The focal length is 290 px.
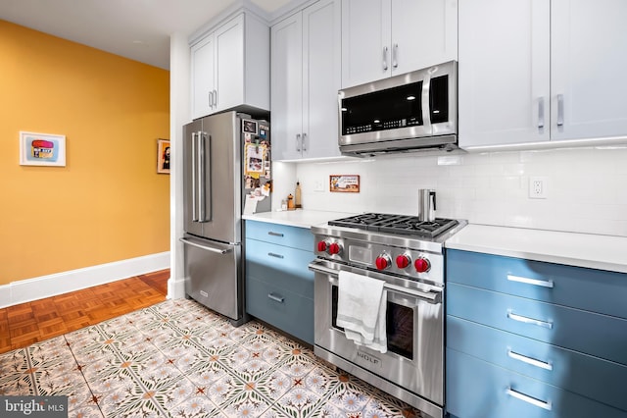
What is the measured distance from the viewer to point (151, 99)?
3.94 metres

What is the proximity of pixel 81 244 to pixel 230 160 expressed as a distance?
7.78 feet

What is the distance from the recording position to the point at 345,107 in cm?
212

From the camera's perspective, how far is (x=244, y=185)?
2512 mm

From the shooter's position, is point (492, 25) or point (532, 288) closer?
point (532, 288)

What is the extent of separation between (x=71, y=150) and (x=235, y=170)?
88.9 inches

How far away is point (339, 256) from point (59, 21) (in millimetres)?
3494

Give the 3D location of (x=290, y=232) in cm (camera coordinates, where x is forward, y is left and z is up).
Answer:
(214, 17, -17)

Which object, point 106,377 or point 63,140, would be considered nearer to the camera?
point 106,377

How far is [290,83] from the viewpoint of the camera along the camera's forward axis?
8.30 ft

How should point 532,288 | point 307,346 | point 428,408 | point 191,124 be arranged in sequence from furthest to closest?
point 191,124, point 307,346, point 428,408, point 532,288

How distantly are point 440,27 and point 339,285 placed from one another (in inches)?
63.3

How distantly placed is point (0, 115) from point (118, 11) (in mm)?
1545

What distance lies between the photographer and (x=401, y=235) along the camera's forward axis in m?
1.56

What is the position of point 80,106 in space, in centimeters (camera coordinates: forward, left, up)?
(335, 264, 116)

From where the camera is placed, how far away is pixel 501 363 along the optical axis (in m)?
1.30

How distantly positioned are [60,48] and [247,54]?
2.30 meters

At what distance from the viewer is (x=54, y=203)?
3213mm

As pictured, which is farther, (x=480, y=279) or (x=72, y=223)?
(x=72, y=223)

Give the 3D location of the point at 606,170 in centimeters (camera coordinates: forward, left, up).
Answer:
(153, -153, 20)

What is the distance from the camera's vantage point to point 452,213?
204 centimetres

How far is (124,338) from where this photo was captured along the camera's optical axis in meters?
2.35

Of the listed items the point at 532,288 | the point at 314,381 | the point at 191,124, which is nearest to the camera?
the point at 532,288
